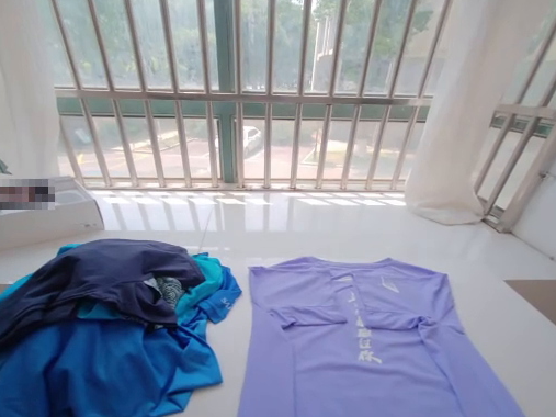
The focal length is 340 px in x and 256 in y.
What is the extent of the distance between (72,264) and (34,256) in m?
0.56

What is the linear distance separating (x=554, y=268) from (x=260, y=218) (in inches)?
38.64

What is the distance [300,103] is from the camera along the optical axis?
3.941ft

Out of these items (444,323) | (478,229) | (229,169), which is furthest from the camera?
(229,169)

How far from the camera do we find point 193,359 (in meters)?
0.43

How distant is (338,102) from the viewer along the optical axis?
3.920 ft

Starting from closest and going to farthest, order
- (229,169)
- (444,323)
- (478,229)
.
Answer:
(444,323)
(478,229)
(229,169)

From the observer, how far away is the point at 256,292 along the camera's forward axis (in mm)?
588

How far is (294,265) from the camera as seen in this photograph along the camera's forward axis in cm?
68.8

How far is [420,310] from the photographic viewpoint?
54.7cm

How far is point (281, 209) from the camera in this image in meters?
1.40

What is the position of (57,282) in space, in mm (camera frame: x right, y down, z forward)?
(-301, 133, 448)

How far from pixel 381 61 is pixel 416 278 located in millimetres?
915

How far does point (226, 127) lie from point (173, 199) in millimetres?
422

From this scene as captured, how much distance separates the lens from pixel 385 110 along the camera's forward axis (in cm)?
123.9

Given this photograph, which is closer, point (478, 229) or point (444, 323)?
point (444, 323)

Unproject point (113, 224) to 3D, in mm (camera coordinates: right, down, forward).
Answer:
(-730, 96, 1500)

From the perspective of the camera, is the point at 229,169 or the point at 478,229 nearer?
the point at 478,229

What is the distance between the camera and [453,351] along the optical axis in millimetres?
460

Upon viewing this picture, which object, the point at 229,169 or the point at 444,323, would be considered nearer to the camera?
the point at 444,323

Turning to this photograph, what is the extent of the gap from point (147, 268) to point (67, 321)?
152 millimetres

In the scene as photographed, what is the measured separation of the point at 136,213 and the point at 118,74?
66.2 centimetres

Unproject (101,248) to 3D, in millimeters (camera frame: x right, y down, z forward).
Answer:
(-270, 81, 510)
